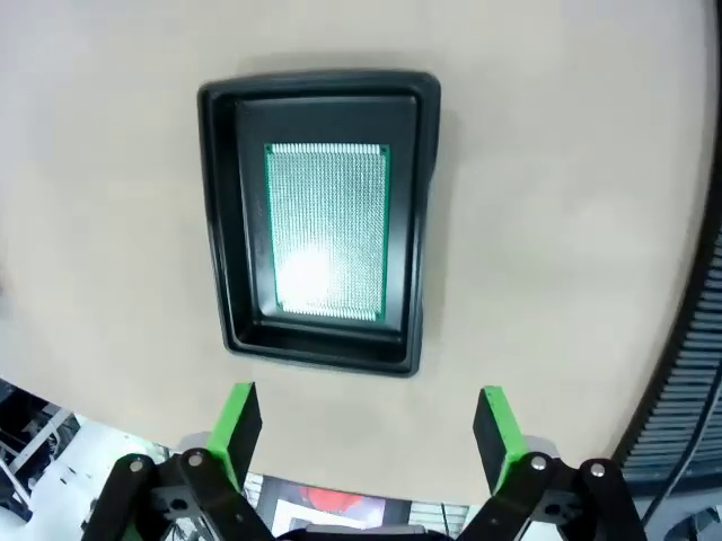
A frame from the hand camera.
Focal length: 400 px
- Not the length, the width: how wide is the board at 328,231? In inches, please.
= 3.1
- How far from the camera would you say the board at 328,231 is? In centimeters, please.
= 26.1
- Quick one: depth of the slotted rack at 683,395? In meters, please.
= 0.233
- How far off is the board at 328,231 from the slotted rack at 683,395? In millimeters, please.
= 298
